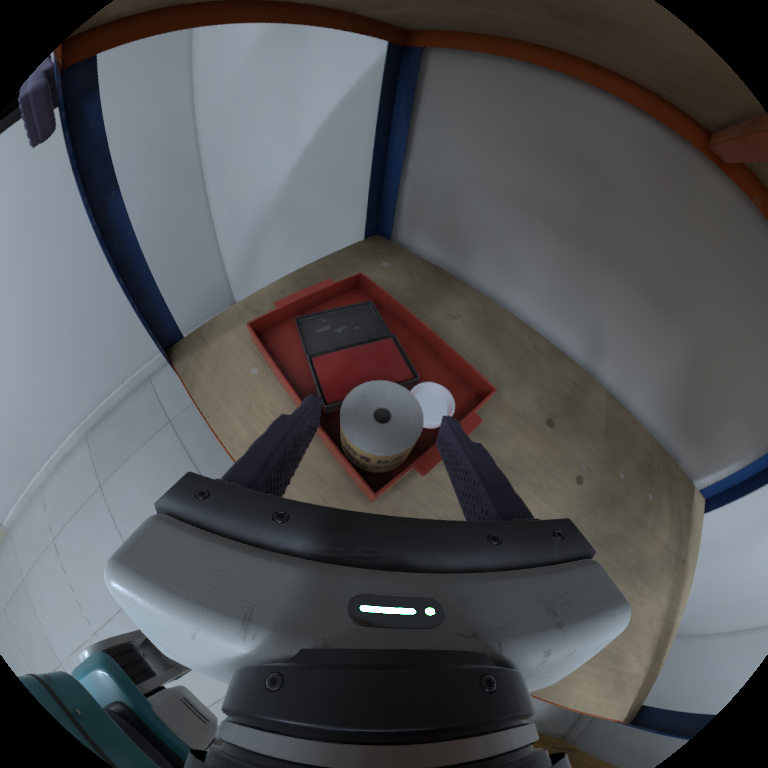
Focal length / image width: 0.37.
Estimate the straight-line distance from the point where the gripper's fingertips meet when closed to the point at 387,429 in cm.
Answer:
2.9

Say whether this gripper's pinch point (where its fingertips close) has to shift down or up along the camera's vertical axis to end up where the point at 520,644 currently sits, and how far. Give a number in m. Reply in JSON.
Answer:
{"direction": "down", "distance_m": 0.023}

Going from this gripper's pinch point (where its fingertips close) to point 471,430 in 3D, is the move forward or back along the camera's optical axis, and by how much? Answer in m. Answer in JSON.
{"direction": "forward", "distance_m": 0.063}

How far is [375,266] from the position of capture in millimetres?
451

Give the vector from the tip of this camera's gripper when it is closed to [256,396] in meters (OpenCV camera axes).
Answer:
(-0.140, -0.013, 0.088)

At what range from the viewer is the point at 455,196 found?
37.2 centimetres

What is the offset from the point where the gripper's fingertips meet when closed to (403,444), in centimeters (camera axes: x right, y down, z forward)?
(1.8, 2.2, 2.1)

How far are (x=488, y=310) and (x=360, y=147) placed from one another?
15.50 inches

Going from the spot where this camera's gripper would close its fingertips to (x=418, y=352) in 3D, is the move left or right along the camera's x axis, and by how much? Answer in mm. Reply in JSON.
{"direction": "right", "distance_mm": 46}

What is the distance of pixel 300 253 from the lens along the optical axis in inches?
30.01

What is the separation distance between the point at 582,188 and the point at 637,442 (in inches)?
15.19

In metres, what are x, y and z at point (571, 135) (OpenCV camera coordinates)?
(0.232, -0.307, 0.196)

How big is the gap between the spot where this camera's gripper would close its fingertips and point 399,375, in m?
0.113

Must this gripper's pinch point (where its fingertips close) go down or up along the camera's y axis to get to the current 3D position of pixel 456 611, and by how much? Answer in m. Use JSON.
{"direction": "down", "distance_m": 0.019}

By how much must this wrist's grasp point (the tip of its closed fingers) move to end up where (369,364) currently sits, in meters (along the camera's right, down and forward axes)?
(-0.014, -0.049, 0.109)

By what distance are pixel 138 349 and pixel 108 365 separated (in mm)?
206

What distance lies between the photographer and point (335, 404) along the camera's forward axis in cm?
28.1

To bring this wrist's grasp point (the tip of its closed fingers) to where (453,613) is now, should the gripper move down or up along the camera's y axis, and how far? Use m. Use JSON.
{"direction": "down", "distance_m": 0.019}

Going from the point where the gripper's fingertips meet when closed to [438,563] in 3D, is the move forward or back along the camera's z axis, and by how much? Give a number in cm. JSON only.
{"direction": "back", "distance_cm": 14.9}

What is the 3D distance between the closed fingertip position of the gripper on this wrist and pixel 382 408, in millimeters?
39
